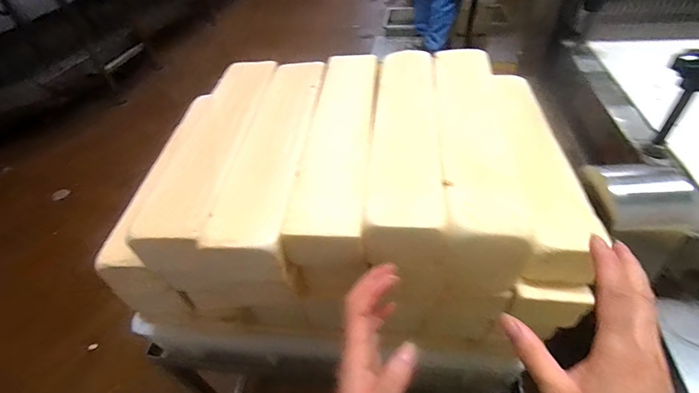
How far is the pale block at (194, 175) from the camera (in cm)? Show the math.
Opposite edges: (242, 63), (168, 282)
Real span ≈ 31.1 cm
Span in pixels = √((242 - 168)² + (282 - 63)²) = 231 px
Focal length ≈ 360 px
Distance from the camera = focal length · real span / span in pixels = 360 · 31.1 / 231 = 48.5 cm
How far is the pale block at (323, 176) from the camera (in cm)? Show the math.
Opposite edges: (337, 56), (320, 269)
Real span ≈ 27.9 cm
Span in pixels = √((337 - 320)² + (269 - 56)²) = 214 px
Distance from the camera = focal length · real span / span in pixels = 360 · 27.9 / 214 = 46.9 cm
